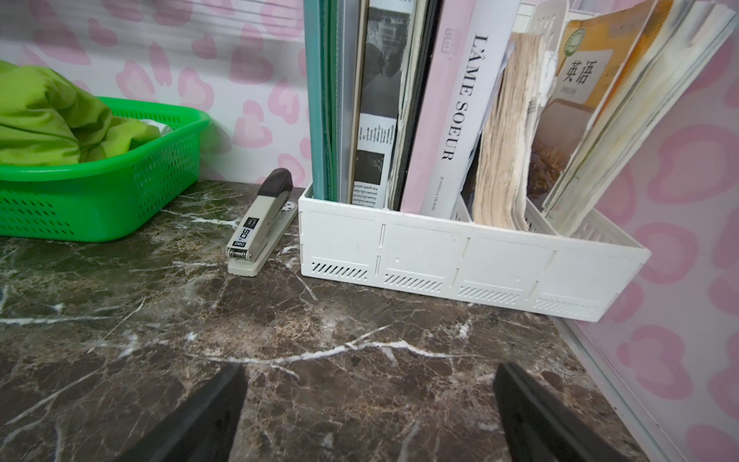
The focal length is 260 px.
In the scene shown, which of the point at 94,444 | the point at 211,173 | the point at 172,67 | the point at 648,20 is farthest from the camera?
the point at 211,173

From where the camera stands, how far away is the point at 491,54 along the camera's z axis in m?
0.221

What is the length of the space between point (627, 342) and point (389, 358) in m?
0.286

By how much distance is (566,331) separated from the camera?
284mm

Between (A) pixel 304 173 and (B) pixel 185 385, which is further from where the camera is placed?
(A) pixel 304 173

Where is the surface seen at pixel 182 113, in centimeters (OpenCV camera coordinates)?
(-30.2, -18.0, 42.2)

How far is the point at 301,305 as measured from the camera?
258mm

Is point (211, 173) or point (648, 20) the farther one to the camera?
point (211, 173)

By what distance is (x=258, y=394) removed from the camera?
0.191 m

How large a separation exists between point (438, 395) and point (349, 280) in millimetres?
131

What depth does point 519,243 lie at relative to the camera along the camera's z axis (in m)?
0.240

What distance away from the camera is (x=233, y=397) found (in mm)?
89

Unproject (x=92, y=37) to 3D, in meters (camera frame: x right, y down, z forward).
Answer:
(-0.411, -0.270, 0.385)

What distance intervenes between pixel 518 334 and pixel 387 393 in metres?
0.149

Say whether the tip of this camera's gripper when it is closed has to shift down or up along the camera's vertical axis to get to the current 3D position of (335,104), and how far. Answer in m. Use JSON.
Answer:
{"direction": "up", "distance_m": 0.145}

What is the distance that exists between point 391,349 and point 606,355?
11.21 inches

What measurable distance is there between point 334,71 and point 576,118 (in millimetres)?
284

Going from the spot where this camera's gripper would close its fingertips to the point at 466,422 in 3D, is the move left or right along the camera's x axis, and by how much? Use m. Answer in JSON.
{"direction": "right", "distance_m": 0.072}

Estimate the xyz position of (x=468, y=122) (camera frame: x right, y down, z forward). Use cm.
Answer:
(9.7, -9.8, 24.9)

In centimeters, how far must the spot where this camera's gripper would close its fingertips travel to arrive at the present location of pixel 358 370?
13.0

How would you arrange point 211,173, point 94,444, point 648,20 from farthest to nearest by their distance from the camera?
point 211,173
point 648,20
point 94,444

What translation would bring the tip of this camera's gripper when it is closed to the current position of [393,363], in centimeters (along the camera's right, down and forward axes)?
(2.2, 5.4, 12.6)

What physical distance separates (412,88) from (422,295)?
0.192 meters

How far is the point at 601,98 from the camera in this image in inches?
10.37

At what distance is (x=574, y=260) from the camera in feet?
0.798

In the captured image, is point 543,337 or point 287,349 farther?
point 543,337

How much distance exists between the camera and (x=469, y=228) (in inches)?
9.36
